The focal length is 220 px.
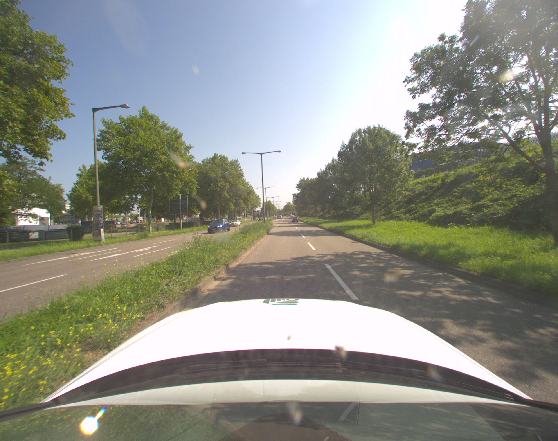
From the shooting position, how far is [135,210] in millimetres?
46760

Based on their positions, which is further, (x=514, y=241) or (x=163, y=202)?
(x=163, y=202)

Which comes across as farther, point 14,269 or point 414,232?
point 414,232

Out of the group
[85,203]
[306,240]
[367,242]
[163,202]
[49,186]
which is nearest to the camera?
[367,242]

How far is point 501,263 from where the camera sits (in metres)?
5.32

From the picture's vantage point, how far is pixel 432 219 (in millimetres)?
15966

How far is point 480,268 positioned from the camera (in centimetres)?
518

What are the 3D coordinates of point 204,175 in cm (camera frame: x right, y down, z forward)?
(-1486, -884, 4290)

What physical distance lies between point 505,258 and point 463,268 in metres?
1.63

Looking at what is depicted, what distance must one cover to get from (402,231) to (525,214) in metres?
5.29

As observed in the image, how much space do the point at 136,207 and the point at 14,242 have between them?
20168 mm

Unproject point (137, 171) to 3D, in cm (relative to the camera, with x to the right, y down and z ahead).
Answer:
(-1370, -473, 2091)

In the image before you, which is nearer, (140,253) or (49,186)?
(140,253)

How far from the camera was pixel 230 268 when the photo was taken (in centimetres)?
659

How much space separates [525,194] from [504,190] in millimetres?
3446

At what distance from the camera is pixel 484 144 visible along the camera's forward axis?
742 centimetres

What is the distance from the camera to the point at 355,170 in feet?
65.1

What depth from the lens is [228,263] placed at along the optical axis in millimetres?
6607

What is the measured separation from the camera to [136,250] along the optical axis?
12039 mm

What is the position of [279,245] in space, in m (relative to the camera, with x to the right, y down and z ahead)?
(0.00, 1.29, 11.71)

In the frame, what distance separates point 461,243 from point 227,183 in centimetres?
3856

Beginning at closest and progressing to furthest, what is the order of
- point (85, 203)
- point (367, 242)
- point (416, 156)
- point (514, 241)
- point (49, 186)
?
1. point (514, 241)
2. point (416, 156)
3. point (367, 242)
4. point (49, 186)
5. point (85, 203)

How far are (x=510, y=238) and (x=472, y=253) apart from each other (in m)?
3.55
